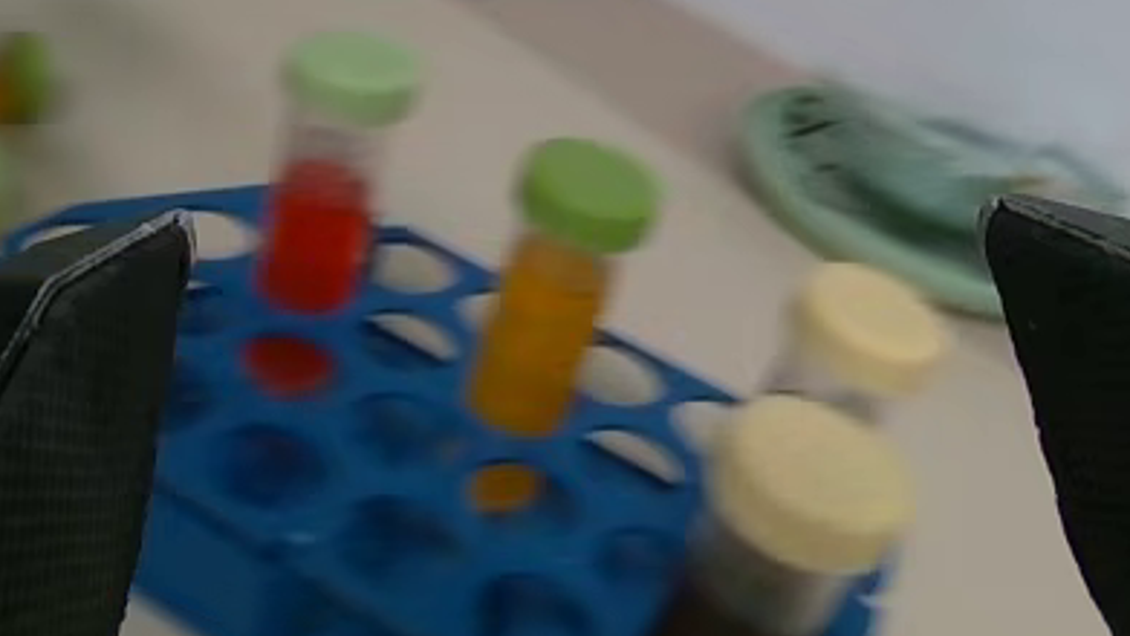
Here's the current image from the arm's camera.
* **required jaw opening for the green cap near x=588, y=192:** 32 millimeters
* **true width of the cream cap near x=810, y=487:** 33 millimeters
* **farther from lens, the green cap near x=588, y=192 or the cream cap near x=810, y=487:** The green cap
